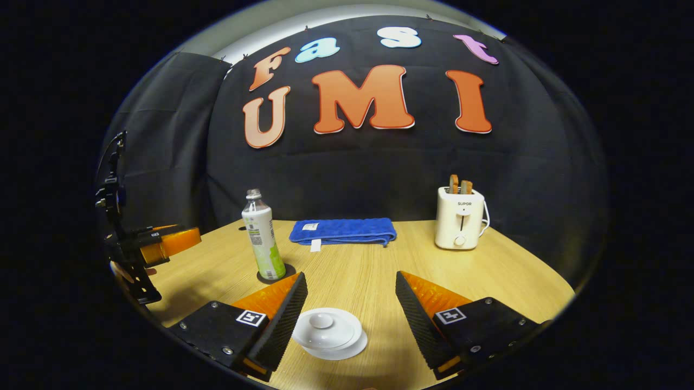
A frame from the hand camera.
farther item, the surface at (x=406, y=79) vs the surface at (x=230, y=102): the surface at (x=230, y=102)
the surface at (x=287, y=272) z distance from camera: 35.1 centimeters
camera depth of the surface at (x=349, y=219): 65.6 centimeters
